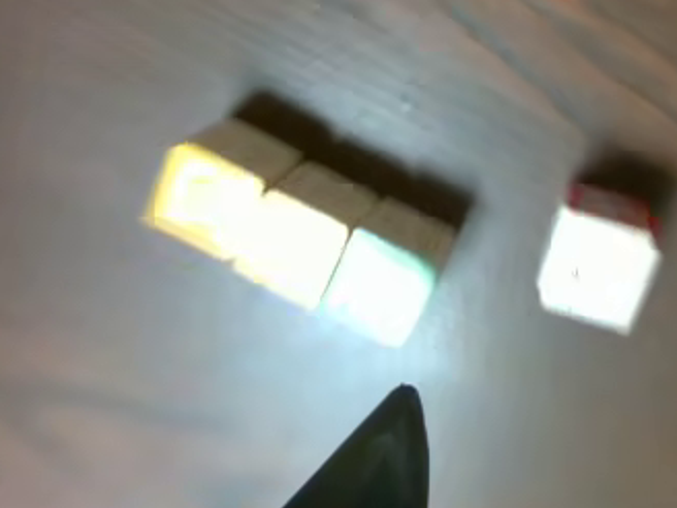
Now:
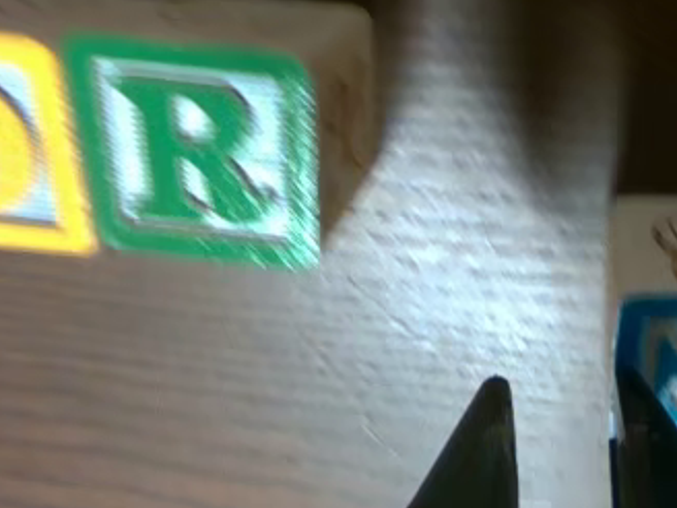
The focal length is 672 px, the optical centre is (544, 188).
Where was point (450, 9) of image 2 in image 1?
[492, 249]
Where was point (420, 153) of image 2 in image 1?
[453, 296]
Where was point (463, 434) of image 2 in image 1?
on the gripper
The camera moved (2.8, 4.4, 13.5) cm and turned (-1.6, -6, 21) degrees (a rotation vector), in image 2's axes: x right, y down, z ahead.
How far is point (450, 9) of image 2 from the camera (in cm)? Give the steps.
Same point in image 1: (492, 249)
Lens distortion: small
Corrected for the turn = (492, 249) rotated by (1.6, 6, -21) degrees = (583, 232)
Shift in y = 232 - 9 = 223 px
Pixels from centre = 232 - 188 = 44 px
Depth = (focal length * move down - pixels from centre * move ahead) / shift = (672 * 4.4 - 44 * 13.5) / 223 = (2956.8 - 594) / 223 = 2362.8 / 223 = 10.6 cm
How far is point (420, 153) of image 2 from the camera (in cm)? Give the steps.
Same point in image 1: (453, 296)
Lens distortion: small
Corrected for the turn = (453, 296) rotated by (1.6, 6, -21) degrees = (563, 289)
Shift in x = 563 - 420 = 143 px
Pixels from centre = 563 - 544 = 19 px
Depth = (focal length * move right - pixels from centre * move ahead) / shift = (672 * 2.8 - 19 * 13.5) / 143 = (1881.6 - 256.5) / 143 = 1625.1 / 143 = 11.4 cm
